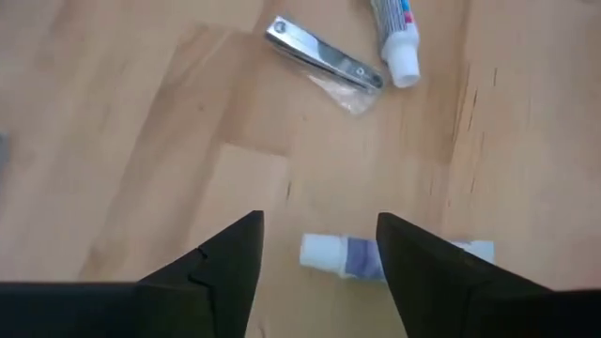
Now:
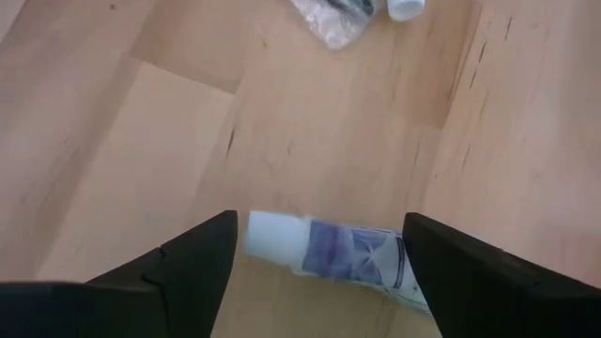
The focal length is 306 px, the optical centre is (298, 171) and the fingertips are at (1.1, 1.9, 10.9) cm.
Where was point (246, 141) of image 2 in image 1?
[299, 190]
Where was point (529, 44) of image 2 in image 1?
[515, 86]
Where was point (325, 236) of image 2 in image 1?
[358, 247]
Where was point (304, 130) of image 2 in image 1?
[339, 176]
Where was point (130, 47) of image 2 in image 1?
[214, 132]
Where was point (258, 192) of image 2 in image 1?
[311, 225]
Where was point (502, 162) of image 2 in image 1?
[506, 186]
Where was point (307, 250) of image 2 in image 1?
[347, 259]
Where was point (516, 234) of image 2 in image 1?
[529, 246]
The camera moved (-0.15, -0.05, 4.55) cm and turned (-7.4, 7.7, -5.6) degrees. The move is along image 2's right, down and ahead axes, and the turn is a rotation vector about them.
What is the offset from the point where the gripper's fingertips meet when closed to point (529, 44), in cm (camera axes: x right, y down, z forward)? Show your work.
In image 1: (515, 86)
Lens distortion: small
Without the rotation = (515, 86) rotated by (7.4, -7.7, 5.6) degrees = (474, 70)
Parallax in x = 474 − 529 = -55 px
Pixels from centre = 474 − 298 = 176 px
Depth = (focal length × move right − pixels from centre × move ahead) / parallax = (306 × (-0.15) − 176 × 4.55) / (-55) = (-45.9 − 800.8) / (-55) = -846.7 / (-55) = 15.4 cm
Right of the camera ≈ 11.8 cm
Down from the camera ≈ -6.5 cm
From the fingertips = (right, down, depth) − fingertips = (11.8, -6.5, 15.4) − (1.1, 1.9, 10.9) = (10.7, -8.4, 4.5) cm
Between the fingers? no
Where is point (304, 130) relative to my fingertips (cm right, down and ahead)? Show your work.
In image 1: (339, 176)
Lens distortion: small
Without the rotation = (339, 176) rotated by (7.4, -7.7, 5.6) degrees = (299, 138)
Parallax in y = 138 − 130 = 8 px, too small to triangulate
Depth ≈ 12.9 cm
Right of the camera = (x − centre x) × depth / focal length = (304 − 298) × 12.9 / 306 = 0.3 cm
Down from the camera = (y − centre y) × depth / focal length = (130 − 171) × 12.9 / 306 = -1.7 cm
From the fingertips = (right, down, depth) − fingertips = (0.3, -1.7, 12.9) − (1.1, 1.9, 10.9) = (-0.8, -3.6, 2.0) cm
Between the fingers? no
